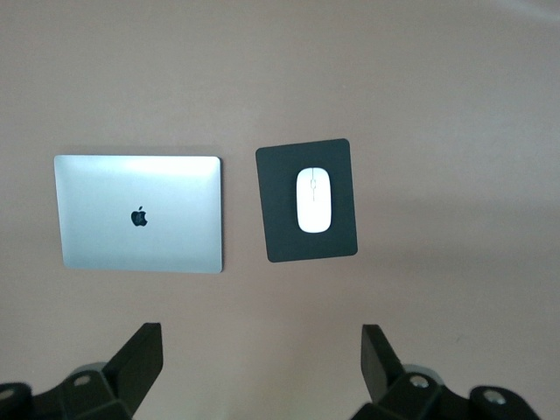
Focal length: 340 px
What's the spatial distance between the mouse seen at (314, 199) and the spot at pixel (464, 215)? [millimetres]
269 mm
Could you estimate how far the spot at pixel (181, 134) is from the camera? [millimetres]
598 mm
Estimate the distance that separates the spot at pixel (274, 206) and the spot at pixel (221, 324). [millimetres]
250 mm
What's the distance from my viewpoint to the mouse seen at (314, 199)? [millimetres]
581 mm
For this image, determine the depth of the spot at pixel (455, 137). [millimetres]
578 mm
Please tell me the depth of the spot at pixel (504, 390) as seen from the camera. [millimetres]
98 mm
